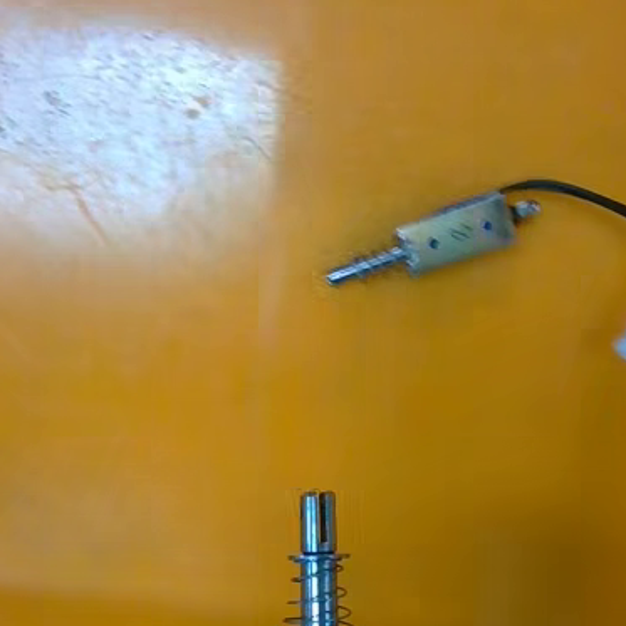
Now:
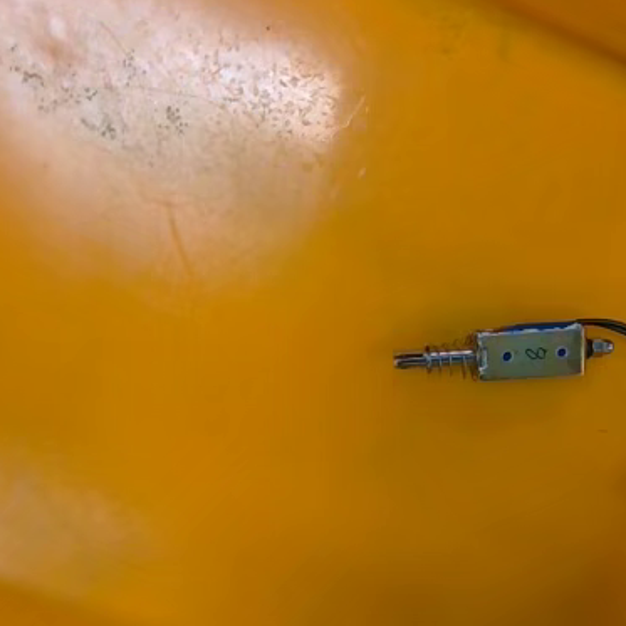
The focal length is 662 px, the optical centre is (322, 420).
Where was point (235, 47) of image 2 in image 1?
[93, 17]
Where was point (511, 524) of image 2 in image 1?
[491, 414]
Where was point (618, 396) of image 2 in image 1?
[562, 258]
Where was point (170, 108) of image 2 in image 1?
[49, 93]
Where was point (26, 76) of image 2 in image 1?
out of view
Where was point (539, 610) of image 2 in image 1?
[545, 494]
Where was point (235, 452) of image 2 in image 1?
[203, 411]
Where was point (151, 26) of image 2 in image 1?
[9, 18]
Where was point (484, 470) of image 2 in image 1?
[449, 367]
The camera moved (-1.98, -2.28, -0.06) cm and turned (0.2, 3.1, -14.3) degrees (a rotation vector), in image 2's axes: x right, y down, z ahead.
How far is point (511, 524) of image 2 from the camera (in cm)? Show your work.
Same point in image 1: (491, 414)
Lens distortion: small
Without the rotation = (491, 414) rotated by (-0.2, -3.1, 14.3) degrees = (450, 453)
Parallax in y = 453 - 524 = -71 px
Pixels from centre = 453 - 420 = 33 px
Depth = (focal length * move down - pixels from centre * move ahead) / parallax = (662 * (-2.28) - 33 * (-0.06)) / (-71) = (-1509.36 - (-1.98)) / (-71) = -1507.38 / (-71) = 21.2 cm
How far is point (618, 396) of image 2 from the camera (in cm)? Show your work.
Same point in image 1: (562, 258)
Lens distortion: small
Without the rotation = (562, 258) rotated by (-0.2, -3.1, 14.3) degrees = (554, 322)
Parallax in y = 322 - 396 = -74 px
Pixels from centre = 322 - 420 = -98 px
Depth = (focal length * move down - pixels from centre * move ahead) / parallax = (662 * (-2.28) - (-98) * (-0.06)) / (-74) = (-1509.36 - 5.88) / (-74) = -1515.24 / (-74) = 20.5 cm
